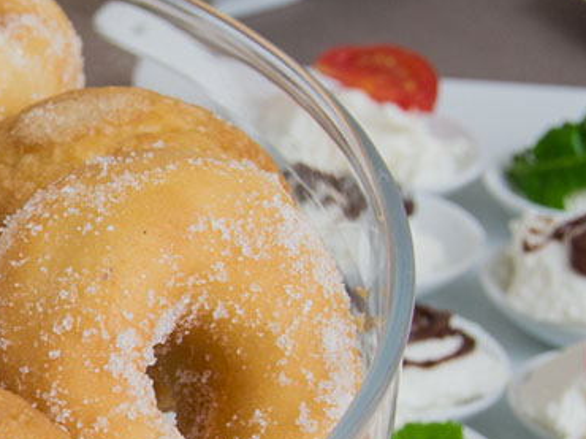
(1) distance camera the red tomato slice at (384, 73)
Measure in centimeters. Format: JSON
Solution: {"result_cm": 73.2}
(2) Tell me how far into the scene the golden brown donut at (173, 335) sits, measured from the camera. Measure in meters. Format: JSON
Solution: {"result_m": 0.462}
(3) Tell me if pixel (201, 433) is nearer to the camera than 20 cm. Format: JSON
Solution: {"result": false}
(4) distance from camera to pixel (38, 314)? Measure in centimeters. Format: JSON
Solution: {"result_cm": 44.4}
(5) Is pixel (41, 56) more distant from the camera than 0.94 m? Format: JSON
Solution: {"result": false}
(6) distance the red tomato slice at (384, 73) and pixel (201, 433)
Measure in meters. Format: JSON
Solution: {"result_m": 0.290}
